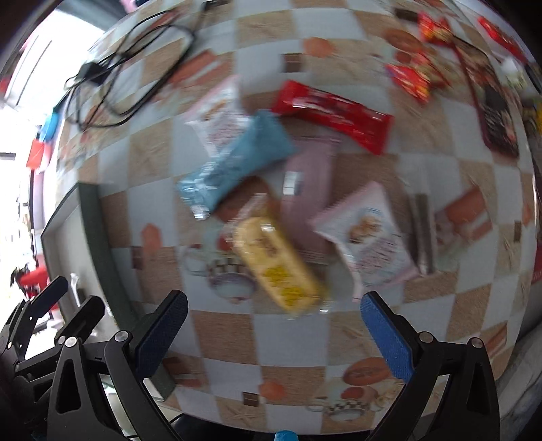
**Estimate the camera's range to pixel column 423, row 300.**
12.1 centimeters

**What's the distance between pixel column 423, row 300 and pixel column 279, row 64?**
21.2 centimeters

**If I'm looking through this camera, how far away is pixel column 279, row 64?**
12.4 centimeters

